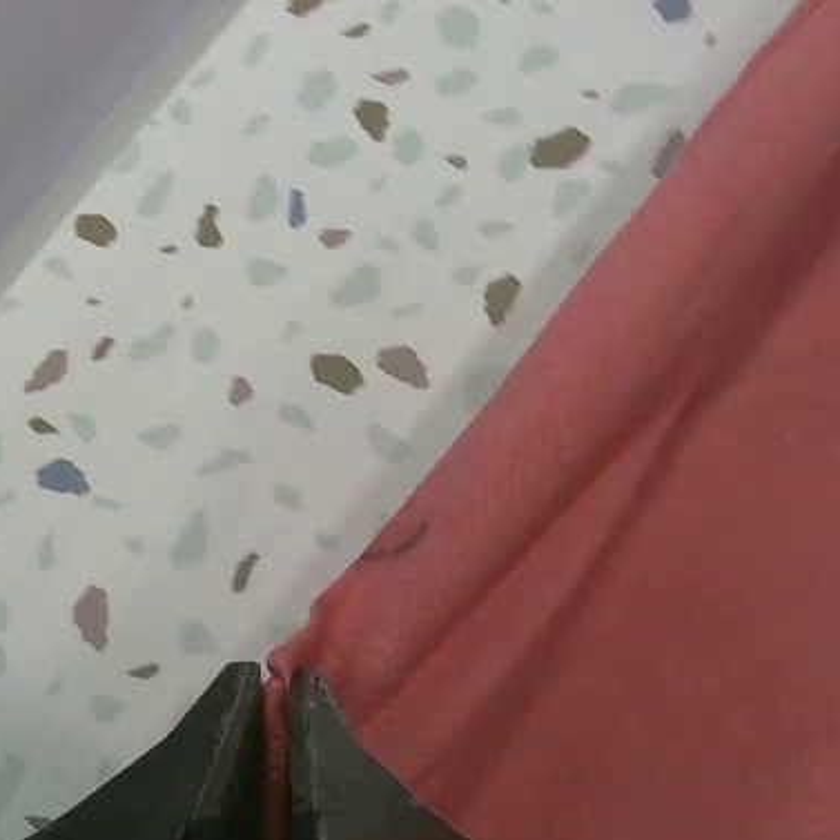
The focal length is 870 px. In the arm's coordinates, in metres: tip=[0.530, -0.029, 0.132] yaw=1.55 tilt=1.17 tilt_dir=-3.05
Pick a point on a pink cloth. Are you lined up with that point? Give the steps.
Pink cloth: pixel (694, 611)
Where the gripper would land if lowered straight down: (390, 742)
Offset right in the picture: about 0.087 m
Offset up in the picture: about 0.033 m
Picture right, in the arm's axes = (cos(yaw), sin(yaw)) = (cos(1.55), sin(1.55)) = (0.021, 1.000)
Picture up, in the arm's axes = (-sin(yaw), cos(yaw)) = (-1.000, 0.021)
Move = offset right * picture right + offset up * picture up = 0.087 * (0.021, 1.000) + 0.033 * (-1.000, 0.021) = (-0.031, 0.088) m
New position = tip + move = (0.530, -0.029) + (-0.031, 0.088) = (0.499, 0.059) m
Length of the move = sqrt((-0.031)^2 + 0.088^2) = 0.093 m
Lined up (within 0.02 m)? 0.093 >= 0.02, so no
